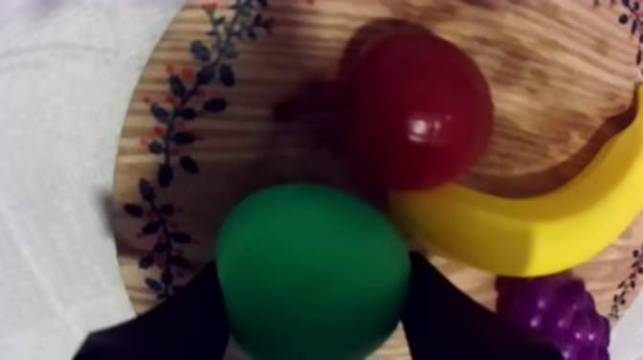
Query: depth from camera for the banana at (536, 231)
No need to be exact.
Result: The distance from the camera to the banana at (536, 231) is 12cm.
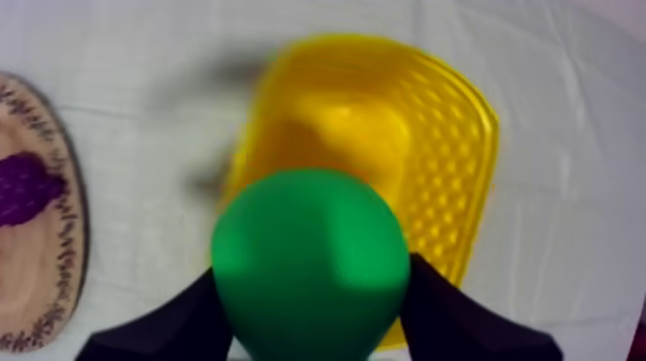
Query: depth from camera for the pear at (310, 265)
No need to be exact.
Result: The distance from the camera to the pear at (310, 265) is 9cm.
